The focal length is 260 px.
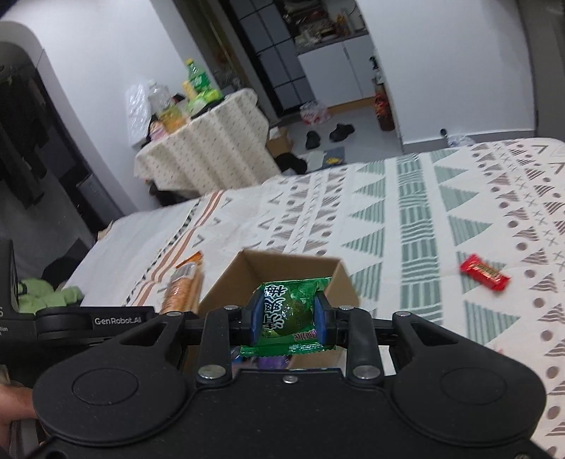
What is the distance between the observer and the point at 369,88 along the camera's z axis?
226.5cm

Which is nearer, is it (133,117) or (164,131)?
(164,131)

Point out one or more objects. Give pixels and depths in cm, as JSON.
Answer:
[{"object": "red candy bar", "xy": [485, 272], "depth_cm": 26.3}, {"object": "green candy packet", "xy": [288, 314], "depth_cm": 12.6}]

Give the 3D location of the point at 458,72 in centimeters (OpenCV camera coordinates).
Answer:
(90.3, -85.5, 99.4)

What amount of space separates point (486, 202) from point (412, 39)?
1167mm

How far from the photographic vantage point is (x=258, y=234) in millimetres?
586

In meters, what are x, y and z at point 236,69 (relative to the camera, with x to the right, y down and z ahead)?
(-0.678, -2.080, 2.857)

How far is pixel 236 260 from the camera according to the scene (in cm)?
35.4

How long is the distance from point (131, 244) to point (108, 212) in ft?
4.92

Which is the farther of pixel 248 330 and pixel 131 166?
pixel 131 166

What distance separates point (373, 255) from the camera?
394 millimetres

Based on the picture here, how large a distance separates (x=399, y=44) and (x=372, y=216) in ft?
3.85

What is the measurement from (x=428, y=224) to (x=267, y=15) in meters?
3.27

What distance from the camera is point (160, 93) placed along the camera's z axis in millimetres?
774

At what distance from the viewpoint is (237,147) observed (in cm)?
96.9

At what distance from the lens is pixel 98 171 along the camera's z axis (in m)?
1.45

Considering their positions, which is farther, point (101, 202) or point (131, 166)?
point (101, 202)

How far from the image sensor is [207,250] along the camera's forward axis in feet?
2.03
